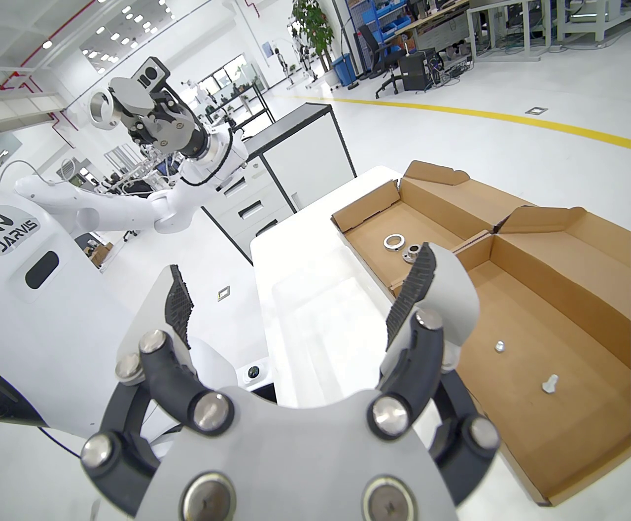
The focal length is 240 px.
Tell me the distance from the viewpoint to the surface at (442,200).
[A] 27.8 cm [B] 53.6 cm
[B] 53.6 cm
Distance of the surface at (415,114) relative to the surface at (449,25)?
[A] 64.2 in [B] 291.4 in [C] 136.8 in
[A] 64.2 in
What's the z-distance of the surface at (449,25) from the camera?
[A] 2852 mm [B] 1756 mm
[A] 2852 mm
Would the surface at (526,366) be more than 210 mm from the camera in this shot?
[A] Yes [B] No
[A] Yes
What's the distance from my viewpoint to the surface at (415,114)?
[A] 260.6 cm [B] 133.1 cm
[A] 260.6 cm
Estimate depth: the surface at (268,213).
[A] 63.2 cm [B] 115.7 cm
[B] 115.7 cm
